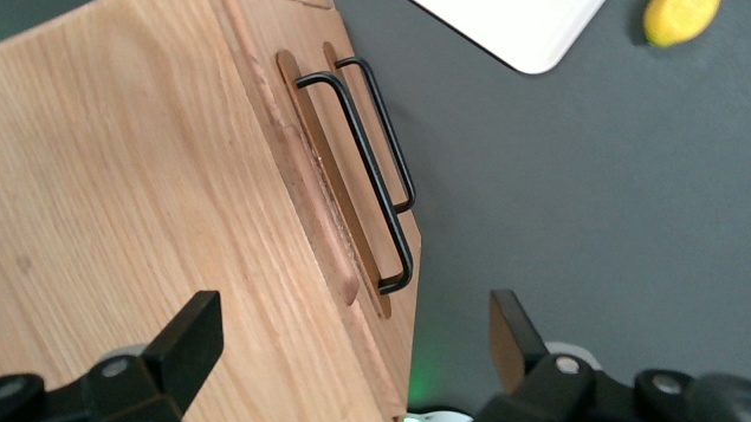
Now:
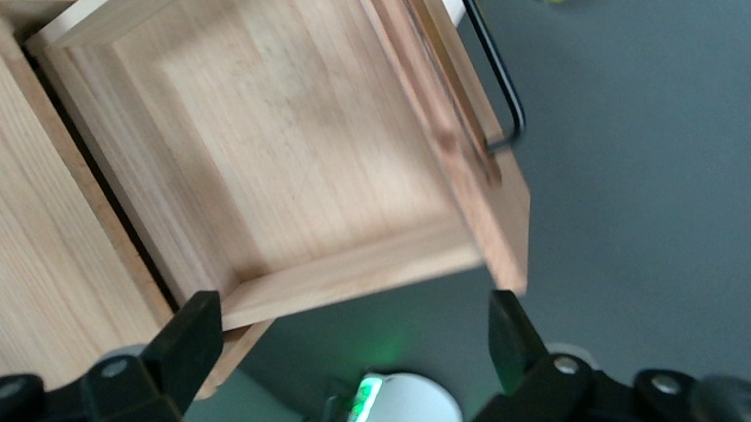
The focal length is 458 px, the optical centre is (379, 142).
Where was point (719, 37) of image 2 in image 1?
out of view
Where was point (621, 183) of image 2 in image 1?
[687, 219]
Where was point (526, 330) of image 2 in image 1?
on the gripper
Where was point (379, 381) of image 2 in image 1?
[416, 421]
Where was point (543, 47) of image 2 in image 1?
[636, 90]
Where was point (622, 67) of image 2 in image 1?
[704, 114]
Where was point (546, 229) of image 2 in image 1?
[612, 261]
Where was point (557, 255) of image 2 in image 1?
[618, 286]
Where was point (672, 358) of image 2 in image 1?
hidden
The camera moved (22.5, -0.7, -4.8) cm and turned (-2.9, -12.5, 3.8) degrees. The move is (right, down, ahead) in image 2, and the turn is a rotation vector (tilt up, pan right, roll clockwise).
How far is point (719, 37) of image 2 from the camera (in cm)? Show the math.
Same point in image 1: out of view, so can't triangulate
Estimated depth ≈ 44.3 cm
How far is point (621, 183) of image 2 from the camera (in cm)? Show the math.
Same point in image 1: (687, 219)
Lens distortion: small
Without the rotation = (687, 219) rotated by (2.9, 12.5, -3.8) degrees = (862, 180)
Disparity in x = 862 − 621 = 241 px
Pixels from centre = 862 − 379 = 483 px
Depth = (focal length × move right − pixels from centre × move ahead) / disparity = (458 × 22.5 − 483 × (-4.8)) / 241 = (10305 − (-2318.4)) / 241 = 12623.4 / 241 = 52.4 cm
